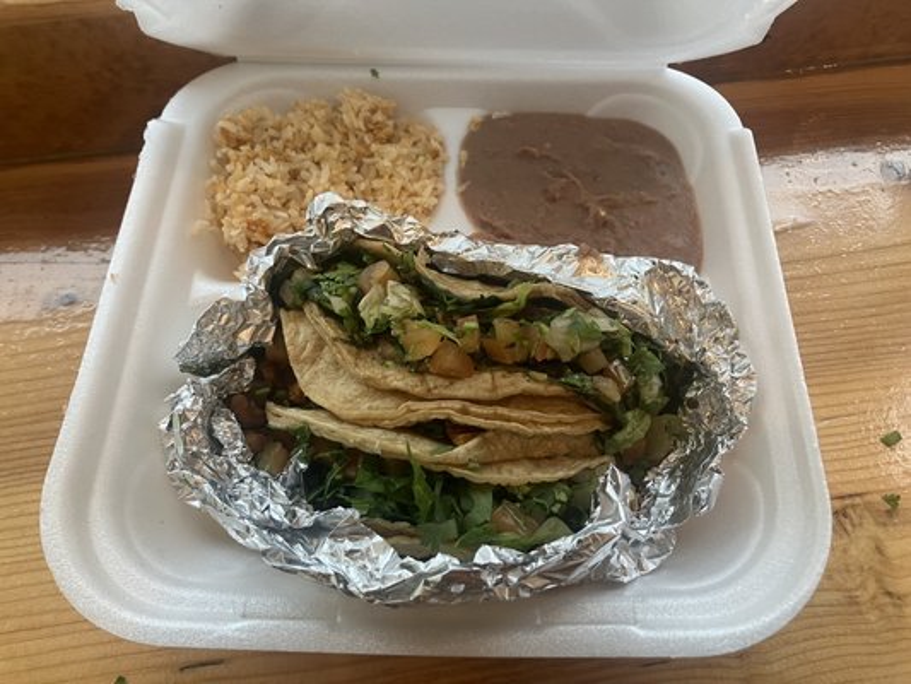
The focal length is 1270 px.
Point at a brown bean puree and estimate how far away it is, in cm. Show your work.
Pixel: (578, 185)
Opposite edges: (460, 158), (696, 212)
Apparent size = sqrt((696 - 460)**2 + (212 - 158)**2) = 242 px
Actual size ~ 8.9 cm
Depth = focal length * actual size / apparent size = 1270 * 8.9 / 242 = 46.7 cm
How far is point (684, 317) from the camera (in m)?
0.388
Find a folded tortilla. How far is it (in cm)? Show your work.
Pixel: (455, 459)
Opposite edges: (270, 424), (602, 462)
Apparent size = sqrt((602 - 270)**2 + (462 - 424)**2) = 334 px
Actual size ~ 9.8 cm
Depth = focal length * actual size / apparent size = 1270 * 9.8 / 334 = 37.3 cm
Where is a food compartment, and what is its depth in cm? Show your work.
Pixel: (255, 597)
Opposite edges: (70, 419), (802, 392)
Apparent size = sqrt((802 - 70)**2 + (419 - 392)**2) = 732 px
Actual size ~ 22.2 cm
Depth = focal length * actual size / apparent size = 1270 * 22.2 / 732 = 38.5 cm
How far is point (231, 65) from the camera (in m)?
0.468
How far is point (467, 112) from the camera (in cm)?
48.7
